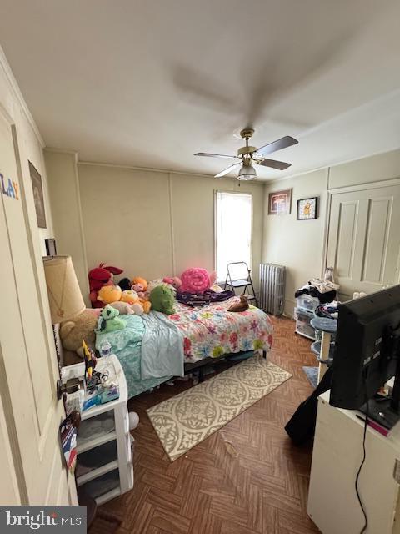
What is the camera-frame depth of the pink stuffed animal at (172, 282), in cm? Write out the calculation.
Edges: (163, 278), (180, 287)
Physical size parallel to the image plane: about 28.9 cm
Size in pixels = sqrt((180 - 163)^2 + (287 - 278)^2) = 19 px
Focal length: about 220 px
Depth = focal length * physical size / size in pixels = 220 * 28.9 / 19 = 334.6 cm
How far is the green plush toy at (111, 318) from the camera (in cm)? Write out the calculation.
Edges: (97, 324), (125, 324)
Physical size parallel to the image plane: about 27.5 cm
Size in pixels = 125 - 97 = 28 px
Depth = focal length * physical size / size in pixels = 220 * 27.5 / 28 = 216.1 cm
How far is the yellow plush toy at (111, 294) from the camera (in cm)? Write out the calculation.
Edges: (98, 294), (122, 294)
Physical size parallel to the image plane: about 29.2 cm
Size in pixels = 122 - 98 = 24 px
Depth = focal length * physical size / size in pixels = 220 * 29.2 / 24 = 267.7 cm
